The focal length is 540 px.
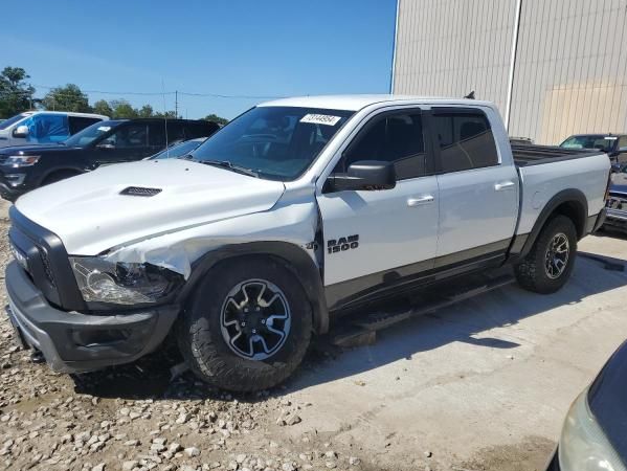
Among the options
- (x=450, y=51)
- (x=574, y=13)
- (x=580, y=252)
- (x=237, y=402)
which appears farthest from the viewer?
(x=450, y=51)

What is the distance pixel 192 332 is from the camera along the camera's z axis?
312cm

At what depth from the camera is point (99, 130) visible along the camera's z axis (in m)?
10.1

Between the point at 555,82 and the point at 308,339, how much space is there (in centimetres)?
1819

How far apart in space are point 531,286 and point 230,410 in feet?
12.0

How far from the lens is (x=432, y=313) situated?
16.5 feet

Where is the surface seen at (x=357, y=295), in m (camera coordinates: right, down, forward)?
(0.32, 0.43, 3.87)

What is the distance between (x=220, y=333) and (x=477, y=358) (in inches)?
83.0

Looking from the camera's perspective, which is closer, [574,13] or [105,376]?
[105,376]

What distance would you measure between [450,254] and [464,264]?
27cm

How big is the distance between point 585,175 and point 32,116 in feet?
40.3

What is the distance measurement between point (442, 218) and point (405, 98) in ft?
3.29

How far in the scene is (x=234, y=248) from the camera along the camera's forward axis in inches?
125

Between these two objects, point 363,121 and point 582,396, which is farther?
point 363,121

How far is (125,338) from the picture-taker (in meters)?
2.98

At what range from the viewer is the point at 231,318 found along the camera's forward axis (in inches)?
130

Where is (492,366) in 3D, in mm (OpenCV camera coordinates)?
(1352, 992, 4033)

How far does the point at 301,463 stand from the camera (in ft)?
9.24

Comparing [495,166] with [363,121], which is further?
[495,166]

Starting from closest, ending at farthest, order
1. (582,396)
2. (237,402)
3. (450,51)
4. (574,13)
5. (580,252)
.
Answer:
(582,396) → (237,402) → (580,252) → (574,13) → (450,51)

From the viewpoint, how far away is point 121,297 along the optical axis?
293 cm

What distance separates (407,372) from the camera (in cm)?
389

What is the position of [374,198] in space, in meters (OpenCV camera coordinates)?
(0.43, -0.26, 3.76)
